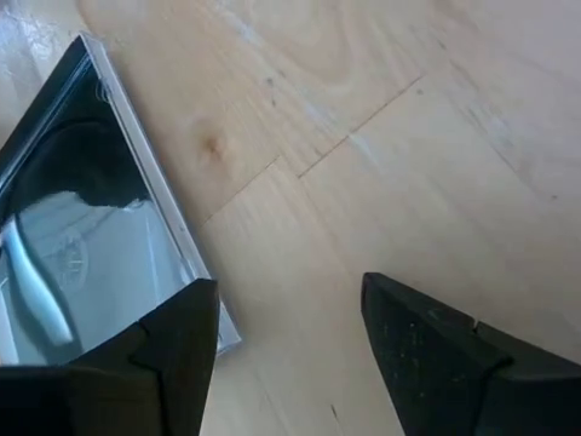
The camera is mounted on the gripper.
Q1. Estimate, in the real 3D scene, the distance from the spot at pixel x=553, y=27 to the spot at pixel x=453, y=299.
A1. The distance is about 6.7 cm.

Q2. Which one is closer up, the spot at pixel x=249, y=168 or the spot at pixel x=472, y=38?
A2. That would be the spot at pixel x=472, y=38.

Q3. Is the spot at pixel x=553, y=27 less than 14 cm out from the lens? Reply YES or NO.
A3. YES

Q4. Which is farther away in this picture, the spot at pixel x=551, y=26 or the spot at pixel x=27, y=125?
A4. The spot at pixel x=27, y=125 is further away.

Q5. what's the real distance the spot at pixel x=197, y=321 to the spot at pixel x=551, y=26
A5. Close to 10.3 cm.

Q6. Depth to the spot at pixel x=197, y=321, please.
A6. Roughly 7.6 cm.

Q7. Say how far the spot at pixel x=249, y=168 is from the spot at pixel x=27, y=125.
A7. Around 14.0 cm, point to point.

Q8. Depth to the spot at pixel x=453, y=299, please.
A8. The depth is 10.1 cm.

